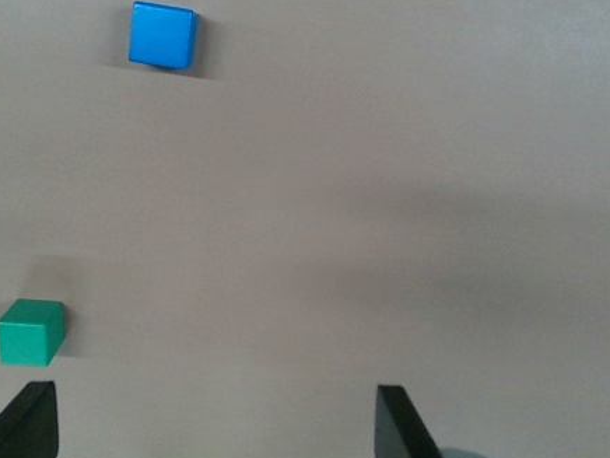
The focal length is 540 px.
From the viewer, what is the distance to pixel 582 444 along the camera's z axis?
26.95 inches

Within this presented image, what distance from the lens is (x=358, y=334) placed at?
608mm

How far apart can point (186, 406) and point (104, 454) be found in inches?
4.77

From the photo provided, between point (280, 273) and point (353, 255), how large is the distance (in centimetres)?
7.9

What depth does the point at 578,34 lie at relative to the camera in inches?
20.49

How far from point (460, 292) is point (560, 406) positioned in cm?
19.9

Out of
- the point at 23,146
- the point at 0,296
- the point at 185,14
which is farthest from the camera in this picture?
the point at 0,296

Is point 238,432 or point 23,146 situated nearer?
point 23,146

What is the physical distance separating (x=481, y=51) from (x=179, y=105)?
291mm

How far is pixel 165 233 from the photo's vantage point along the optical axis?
0.549 m

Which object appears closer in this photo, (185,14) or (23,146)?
(185,14)

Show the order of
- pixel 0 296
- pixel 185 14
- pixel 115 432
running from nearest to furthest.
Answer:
pixel 185 14 → pixel 0 296 → pixel 115 432

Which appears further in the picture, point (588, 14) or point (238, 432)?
point (238, 432)

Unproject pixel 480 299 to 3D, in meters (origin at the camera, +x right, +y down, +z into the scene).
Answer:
(0.188, 0.075, 0.606)

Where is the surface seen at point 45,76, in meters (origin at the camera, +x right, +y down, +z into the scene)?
(-0.245, -0.144, 0.485)

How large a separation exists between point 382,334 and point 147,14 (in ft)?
1.327

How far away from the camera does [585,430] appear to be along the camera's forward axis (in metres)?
0.678

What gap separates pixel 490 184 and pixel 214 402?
0.384m

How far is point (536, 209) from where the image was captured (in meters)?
0.577

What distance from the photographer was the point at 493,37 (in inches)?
20.22

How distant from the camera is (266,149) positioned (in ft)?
1.736

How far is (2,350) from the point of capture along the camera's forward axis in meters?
0.525

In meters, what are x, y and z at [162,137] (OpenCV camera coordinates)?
(-0.139, -0.089, 0.516)
